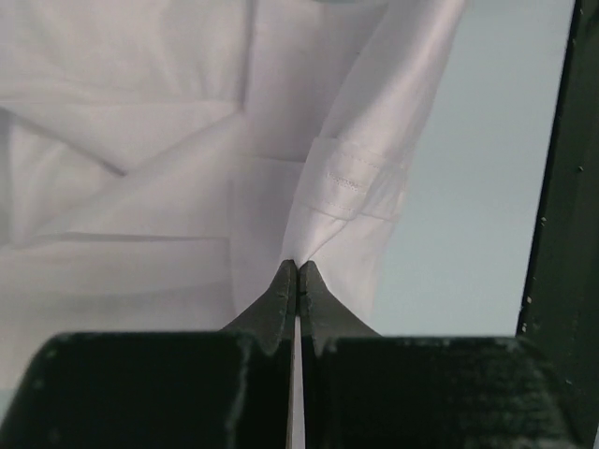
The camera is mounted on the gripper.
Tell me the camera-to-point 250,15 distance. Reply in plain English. Its depth is about 243 mm.
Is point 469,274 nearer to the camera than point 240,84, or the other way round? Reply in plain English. Looks like point 240,84.
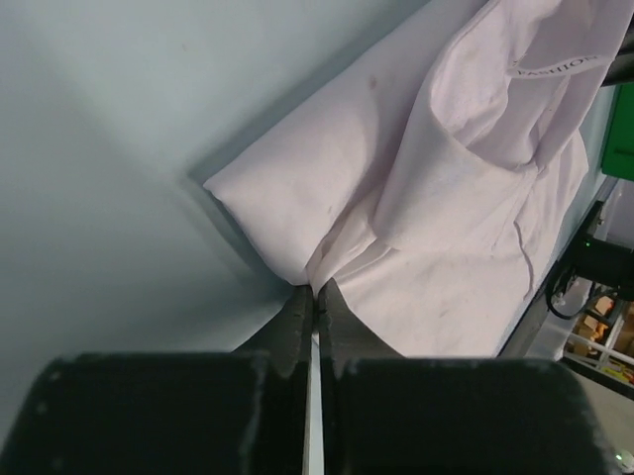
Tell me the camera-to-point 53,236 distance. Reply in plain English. Its depth is about 85 mm.
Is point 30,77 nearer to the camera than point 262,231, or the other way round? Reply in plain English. Looks like point 30,77.
